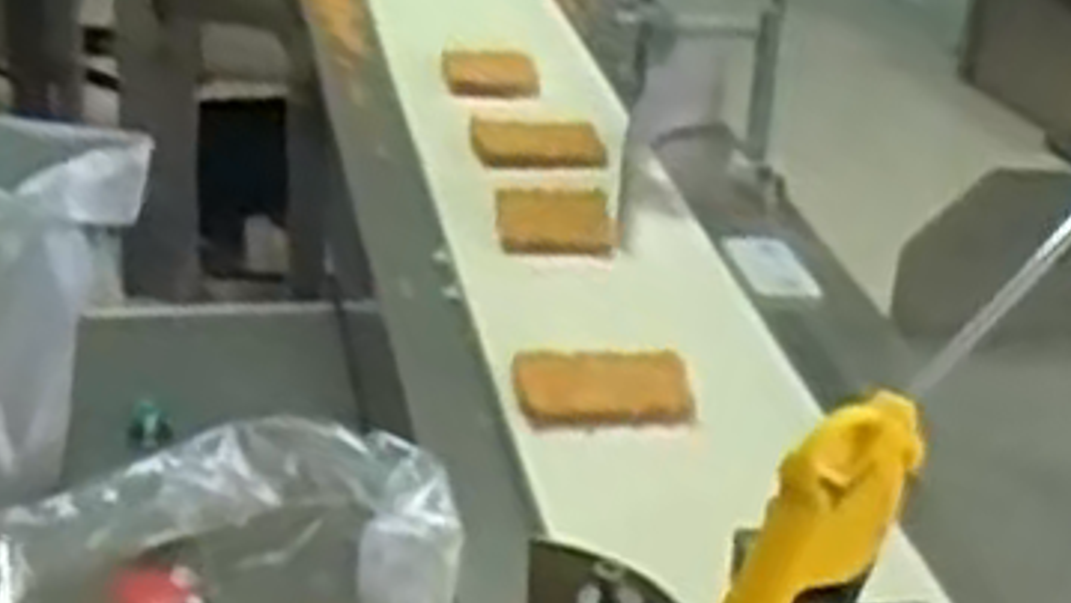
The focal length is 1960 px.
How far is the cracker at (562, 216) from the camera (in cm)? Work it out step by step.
Opposite edges: (495, 220), (614, 221)
Real size: about 7.3 cm
Apparent size = sqrt((614 - 495)^2 + (221 - 220)^2) = 119 px
Distance = focal length * real size / apparent size = 1960 * 7.3 / 119 = 120.2 cm
